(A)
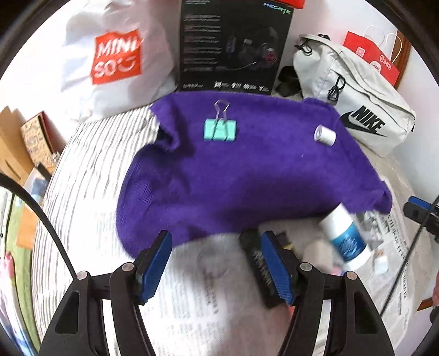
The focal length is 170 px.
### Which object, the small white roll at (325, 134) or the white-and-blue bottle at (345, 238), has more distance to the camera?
It would be the small white roll.

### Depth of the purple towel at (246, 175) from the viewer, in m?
Roughly 0.197 meters.

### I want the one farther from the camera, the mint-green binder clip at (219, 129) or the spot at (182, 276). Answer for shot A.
The mint-green binder clip at (219, 129) is deeper.

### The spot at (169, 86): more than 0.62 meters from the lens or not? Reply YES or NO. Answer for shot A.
NO.

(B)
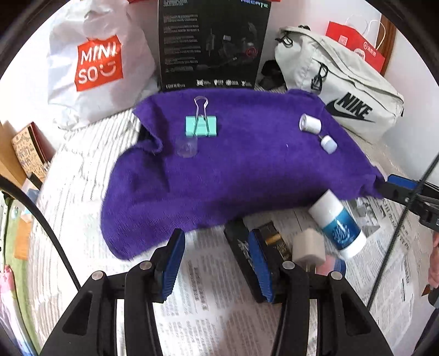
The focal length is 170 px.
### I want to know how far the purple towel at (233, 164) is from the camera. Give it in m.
Roughly 0.199 meters.

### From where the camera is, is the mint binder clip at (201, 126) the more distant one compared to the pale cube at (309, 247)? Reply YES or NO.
YES.

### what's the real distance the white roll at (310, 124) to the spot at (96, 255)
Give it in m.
The distance is about 0.344 meters.

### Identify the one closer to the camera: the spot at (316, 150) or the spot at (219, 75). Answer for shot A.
the spot at (316, 150)

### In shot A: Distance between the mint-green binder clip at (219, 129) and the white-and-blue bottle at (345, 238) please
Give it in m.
Straight line: 0.206 meters.

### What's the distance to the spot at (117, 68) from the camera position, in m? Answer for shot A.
I'd estimate 0.168 meters.

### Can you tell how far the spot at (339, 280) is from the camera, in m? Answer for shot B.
About 0.058 meters from the camera.

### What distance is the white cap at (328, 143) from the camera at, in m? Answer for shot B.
Maybe 0.218 meters.

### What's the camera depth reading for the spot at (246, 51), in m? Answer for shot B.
It's 0.253 meters away.

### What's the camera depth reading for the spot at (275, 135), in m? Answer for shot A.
I'd say 0.244 meters.

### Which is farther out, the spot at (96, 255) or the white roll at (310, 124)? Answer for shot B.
Looks like the white roll at (310, 124).

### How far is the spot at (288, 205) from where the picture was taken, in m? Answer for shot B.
Roughly 0.168 meters from the viewpoint.

